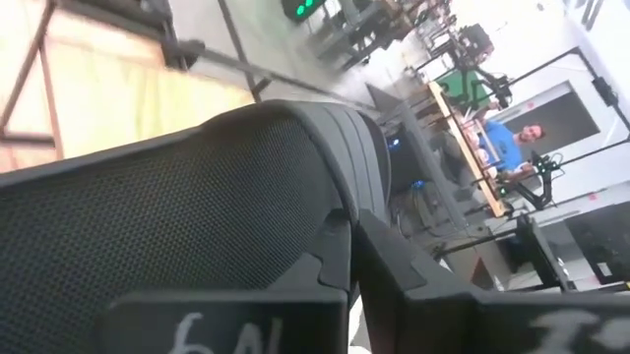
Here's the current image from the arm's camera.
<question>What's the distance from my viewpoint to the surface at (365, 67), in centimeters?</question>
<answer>399.4</answer>
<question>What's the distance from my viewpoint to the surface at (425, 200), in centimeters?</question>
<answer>292.3</answer>
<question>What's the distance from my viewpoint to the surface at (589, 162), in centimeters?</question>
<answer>317.6</answer>
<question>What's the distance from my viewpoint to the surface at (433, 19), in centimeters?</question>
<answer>373.1</answer>
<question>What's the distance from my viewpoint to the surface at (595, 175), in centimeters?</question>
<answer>317.2</answer>
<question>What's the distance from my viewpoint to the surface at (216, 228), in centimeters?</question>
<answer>12.5</answer>
